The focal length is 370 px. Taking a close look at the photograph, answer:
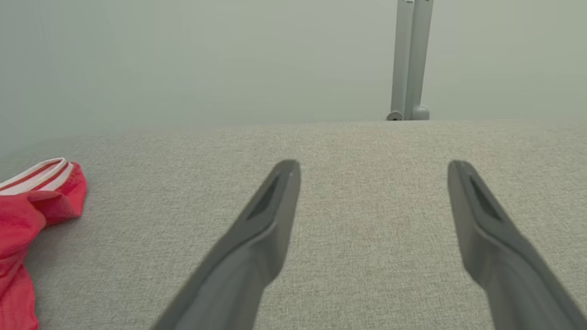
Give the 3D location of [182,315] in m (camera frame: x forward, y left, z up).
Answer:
(0.067, 0.018, -0.025)

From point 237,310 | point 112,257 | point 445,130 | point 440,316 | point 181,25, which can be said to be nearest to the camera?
point 237,310

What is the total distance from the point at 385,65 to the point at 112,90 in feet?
1.755

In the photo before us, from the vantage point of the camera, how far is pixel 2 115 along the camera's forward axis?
0.817 m

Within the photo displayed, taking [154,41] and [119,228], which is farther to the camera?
[154,41]

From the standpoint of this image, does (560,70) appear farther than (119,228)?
Yes

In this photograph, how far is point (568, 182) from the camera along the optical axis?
31.7 centimetres

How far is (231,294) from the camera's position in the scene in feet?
0.238

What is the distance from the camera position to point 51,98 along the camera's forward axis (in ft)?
2.602

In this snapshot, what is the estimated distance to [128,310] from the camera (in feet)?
0.851

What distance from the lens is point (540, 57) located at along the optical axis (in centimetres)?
70.8

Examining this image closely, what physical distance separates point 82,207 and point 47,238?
38 millimetres

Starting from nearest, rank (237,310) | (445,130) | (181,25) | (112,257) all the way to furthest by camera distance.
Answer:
(237,310), (112,257), (445,130), (181,25)

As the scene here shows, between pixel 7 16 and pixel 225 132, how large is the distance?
0.522 meters

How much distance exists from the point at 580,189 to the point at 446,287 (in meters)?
0.188

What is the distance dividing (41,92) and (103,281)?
0.652 metres

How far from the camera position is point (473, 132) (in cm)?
42.3

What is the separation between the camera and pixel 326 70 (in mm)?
738

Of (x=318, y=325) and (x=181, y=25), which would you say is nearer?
(x=318, y=325)

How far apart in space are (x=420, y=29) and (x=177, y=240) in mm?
610

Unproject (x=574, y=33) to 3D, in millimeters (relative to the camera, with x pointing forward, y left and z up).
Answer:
(675, -585, 276)

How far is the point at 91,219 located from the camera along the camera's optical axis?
0.340 m

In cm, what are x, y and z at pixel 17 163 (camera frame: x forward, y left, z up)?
(45.9, 29.9, 0.3)
